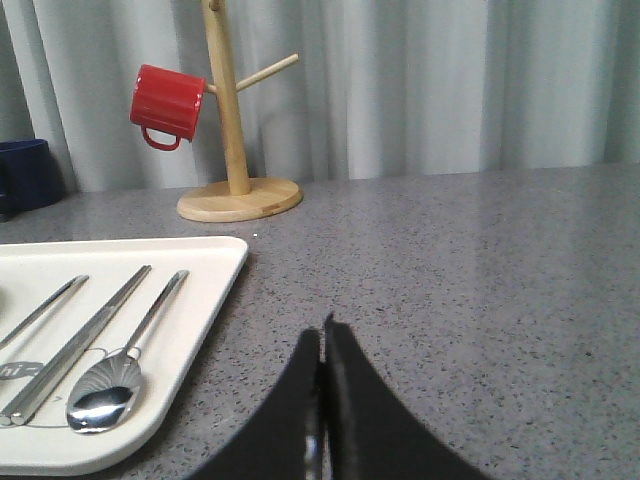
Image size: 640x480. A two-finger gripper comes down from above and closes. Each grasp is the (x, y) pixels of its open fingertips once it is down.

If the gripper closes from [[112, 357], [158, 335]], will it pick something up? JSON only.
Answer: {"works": false, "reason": "slips"}

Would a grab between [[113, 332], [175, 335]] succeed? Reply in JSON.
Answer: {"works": true}

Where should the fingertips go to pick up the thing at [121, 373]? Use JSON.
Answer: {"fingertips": [[120, 340], [161, 337]]}

